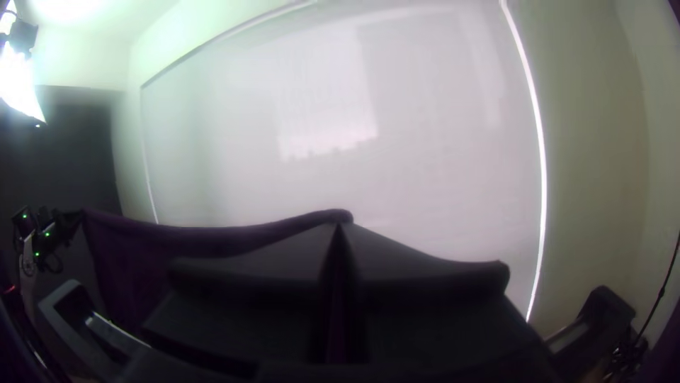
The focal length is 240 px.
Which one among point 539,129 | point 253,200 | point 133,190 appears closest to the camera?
point 539,129

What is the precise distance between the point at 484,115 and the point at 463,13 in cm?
37.6

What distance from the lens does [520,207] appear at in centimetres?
68.7

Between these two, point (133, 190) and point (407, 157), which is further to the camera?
point (133, 190)

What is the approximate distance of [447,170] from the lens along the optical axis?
0.737 metres

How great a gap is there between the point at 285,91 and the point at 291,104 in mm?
55

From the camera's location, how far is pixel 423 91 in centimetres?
72.9

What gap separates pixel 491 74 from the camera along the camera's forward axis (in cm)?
67.0

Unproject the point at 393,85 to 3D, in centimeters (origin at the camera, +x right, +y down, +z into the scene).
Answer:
(17.1, -24.8, 74.7)

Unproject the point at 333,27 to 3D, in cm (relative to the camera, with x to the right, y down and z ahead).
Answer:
(-2.3, -47.6, 76.5)

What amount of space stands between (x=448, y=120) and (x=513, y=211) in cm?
41.4

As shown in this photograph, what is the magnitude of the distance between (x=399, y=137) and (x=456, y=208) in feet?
1.019

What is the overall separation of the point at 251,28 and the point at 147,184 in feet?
3.342

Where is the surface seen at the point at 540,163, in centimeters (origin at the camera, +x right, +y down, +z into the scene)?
(71.8, 0.4, 65.5)

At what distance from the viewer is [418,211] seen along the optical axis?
0.769m

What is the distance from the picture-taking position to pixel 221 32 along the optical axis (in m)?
0.859

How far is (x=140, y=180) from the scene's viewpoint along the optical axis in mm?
1076

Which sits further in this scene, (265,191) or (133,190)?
(133,190)

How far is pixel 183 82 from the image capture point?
0.929 m

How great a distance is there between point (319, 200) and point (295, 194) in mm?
91

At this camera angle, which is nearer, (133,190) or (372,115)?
(372,115)

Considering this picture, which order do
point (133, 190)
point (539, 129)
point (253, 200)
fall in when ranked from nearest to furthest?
point (539, 129)
point (253, 200)
point (133, 190)

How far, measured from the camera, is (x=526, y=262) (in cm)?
68.8
